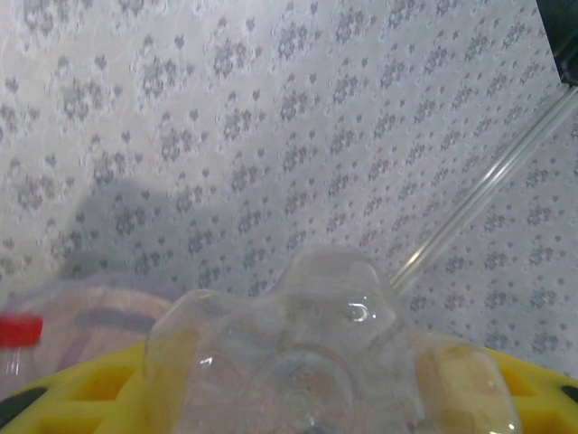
the point at (32, 183) distance from lens - 415 mm
the point at (23, 381) → the point at (143, 165) length - 283 mm
depth difference (the point at (197, 155) farther than the point at (23, 381)) - 242 mm
